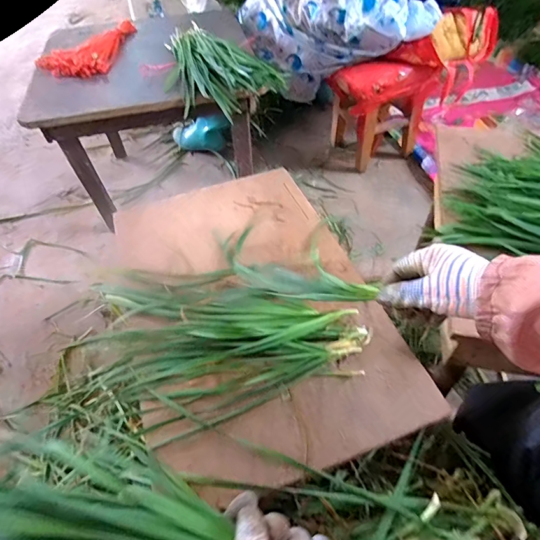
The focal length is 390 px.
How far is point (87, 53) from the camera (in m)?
1.07
